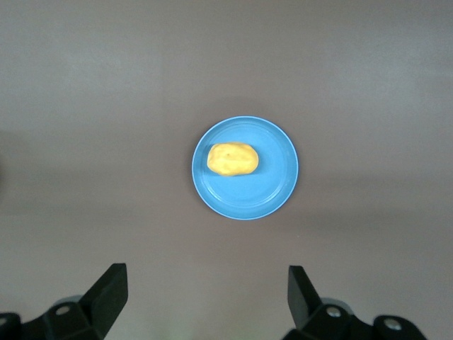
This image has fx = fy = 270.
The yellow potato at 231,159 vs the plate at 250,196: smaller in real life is the yellow potato.
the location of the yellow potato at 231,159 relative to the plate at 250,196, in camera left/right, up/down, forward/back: 39mm left, 72mm up and 69mm back
